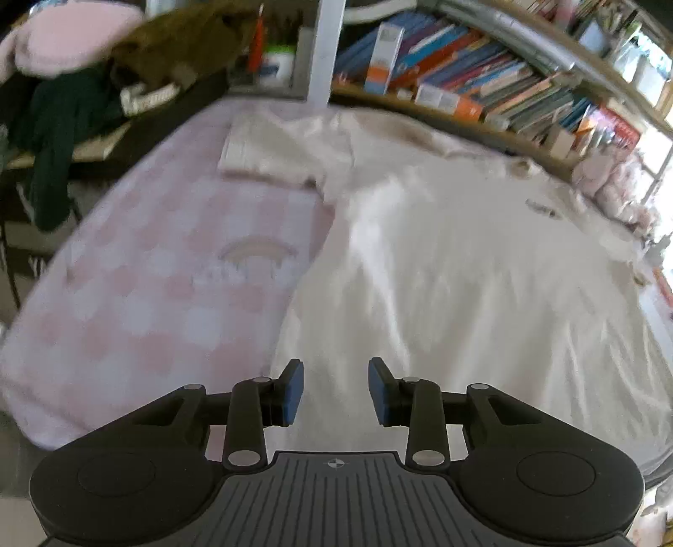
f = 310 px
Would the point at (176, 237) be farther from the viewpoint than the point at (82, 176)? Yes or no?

No.

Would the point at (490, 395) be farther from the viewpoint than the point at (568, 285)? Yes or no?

No.

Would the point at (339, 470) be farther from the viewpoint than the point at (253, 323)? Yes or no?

No.

